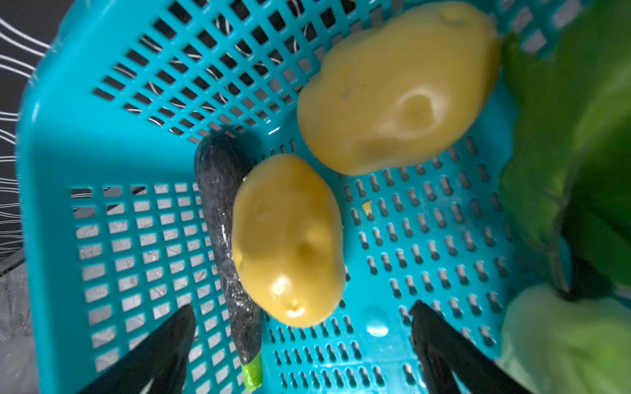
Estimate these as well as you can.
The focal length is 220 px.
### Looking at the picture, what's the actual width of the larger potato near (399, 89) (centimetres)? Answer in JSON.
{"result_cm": 6.0}

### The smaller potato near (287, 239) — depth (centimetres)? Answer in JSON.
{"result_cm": 10.7}

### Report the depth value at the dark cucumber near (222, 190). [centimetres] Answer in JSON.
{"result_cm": 14.3}

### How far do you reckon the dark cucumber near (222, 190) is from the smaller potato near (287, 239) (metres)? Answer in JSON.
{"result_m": 0.061}

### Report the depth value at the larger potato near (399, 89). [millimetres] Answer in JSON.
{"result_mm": 88}

